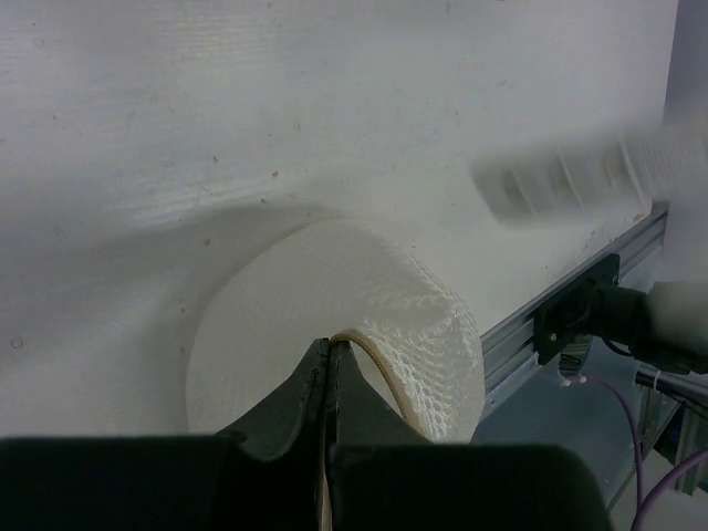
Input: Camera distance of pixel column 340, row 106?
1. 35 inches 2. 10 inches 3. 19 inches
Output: 2
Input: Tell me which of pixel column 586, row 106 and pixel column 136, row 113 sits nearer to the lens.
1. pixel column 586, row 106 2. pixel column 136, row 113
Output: 2
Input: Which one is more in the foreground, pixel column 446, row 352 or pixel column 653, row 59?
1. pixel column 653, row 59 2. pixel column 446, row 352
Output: 2
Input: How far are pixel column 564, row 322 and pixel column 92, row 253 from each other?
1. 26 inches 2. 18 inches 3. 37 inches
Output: 2
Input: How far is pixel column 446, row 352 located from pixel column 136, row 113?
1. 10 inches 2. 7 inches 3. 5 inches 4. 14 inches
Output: 2
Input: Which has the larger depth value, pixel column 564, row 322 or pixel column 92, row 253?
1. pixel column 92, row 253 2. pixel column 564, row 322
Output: 2
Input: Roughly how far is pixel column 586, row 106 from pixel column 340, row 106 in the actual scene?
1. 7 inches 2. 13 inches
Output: 2
